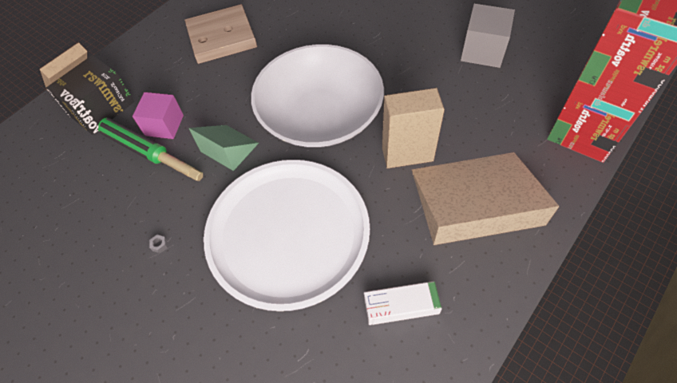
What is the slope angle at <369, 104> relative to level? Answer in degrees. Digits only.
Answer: 45
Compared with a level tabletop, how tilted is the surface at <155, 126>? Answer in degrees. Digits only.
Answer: 90
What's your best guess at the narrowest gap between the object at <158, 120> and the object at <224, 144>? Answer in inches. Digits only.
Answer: 1.3
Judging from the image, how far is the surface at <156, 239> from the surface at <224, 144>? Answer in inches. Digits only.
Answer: 4.0
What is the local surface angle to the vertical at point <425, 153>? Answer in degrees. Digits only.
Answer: 0
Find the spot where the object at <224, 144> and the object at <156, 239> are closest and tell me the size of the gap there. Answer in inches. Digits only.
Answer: 3.4
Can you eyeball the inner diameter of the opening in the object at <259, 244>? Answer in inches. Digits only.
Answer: 5.1
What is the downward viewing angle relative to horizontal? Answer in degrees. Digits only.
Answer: 59
